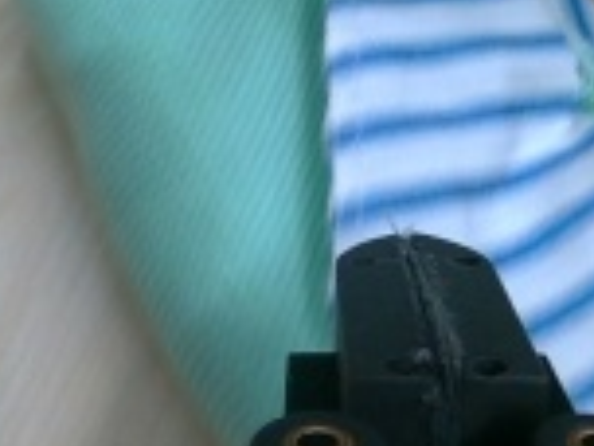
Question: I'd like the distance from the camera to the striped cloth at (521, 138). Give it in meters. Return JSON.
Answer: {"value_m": 0.186}

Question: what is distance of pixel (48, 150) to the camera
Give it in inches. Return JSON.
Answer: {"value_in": 7.1}

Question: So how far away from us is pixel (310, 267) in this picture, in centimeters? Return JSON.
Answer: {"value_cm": 14.9}

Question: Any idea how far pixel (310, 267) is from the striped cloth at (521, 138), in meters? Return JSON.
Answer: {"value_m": 0.066}

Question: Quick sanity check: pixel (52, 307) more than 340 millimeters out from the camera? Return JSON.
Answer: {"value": false}

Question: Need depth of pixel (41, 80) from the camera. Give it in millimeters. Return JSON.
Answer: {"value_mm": 189}

